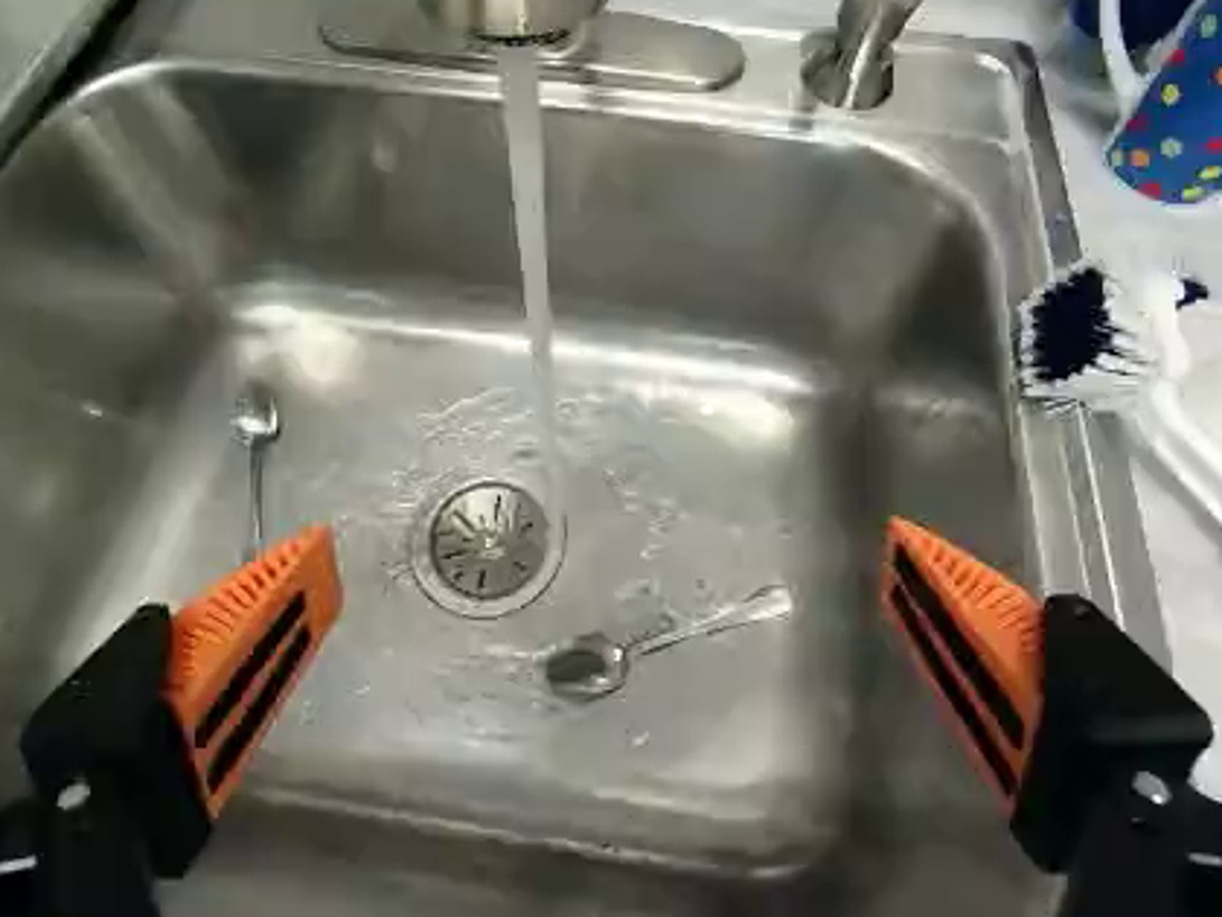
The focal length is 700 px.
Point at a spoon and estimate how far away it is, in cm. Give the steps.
Location: (589, 671)
Edges: (548, 680), (789, 600)
Size in pixels = sqrt((789 - 548)**2 + (680 - 600)**2) = 254 px
Real size ~ 16.8 cm
Distance = focal length * real size / size in pixels = 700 * 16.8 / 254 = 46.3 cm
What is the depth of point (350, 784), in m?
0.423
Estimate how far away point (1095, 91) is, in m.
0.415
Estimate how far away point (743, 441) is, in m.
0.512
